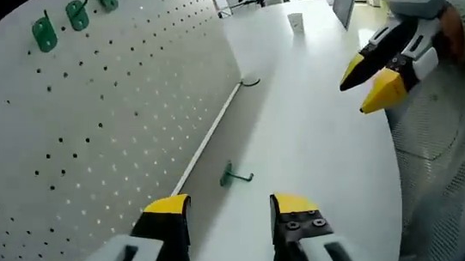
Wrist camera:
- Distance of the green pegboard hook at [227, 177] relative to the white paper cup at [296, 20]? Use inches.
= 27.5
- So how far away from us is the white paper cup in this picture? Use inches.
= 26.5
